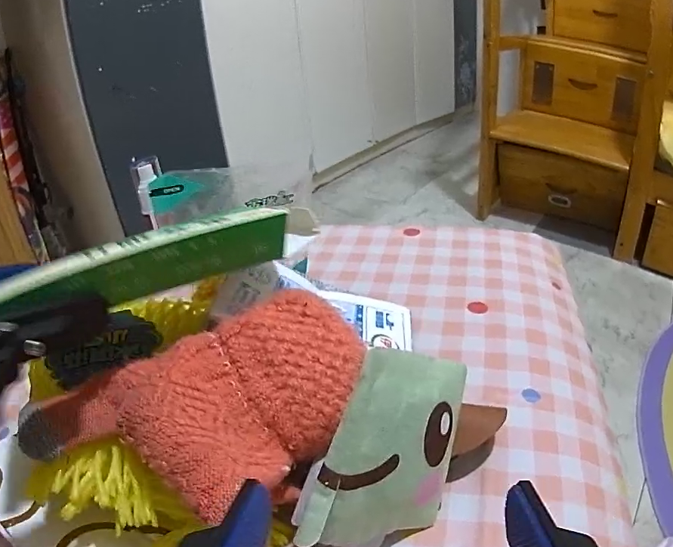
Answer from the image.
Estimate the distance from the camera to the counter at (x=458, y=285). -> 350mm
Depth estimate for the orange glove at (x=246, y=390), please. -> 176mm
Point (x=27, y=516) and point (x=609, y=190): which of them is farther from the lens? -> point (x=609, y=190)
Guess how far point (x=165, y=169) is from the lens. -> 1172mm
So how far away from us is point (x=141, y=391) in this picture? -> 168mm
What's the camera's distance to point (x=649, y=275)? -> 1058mm
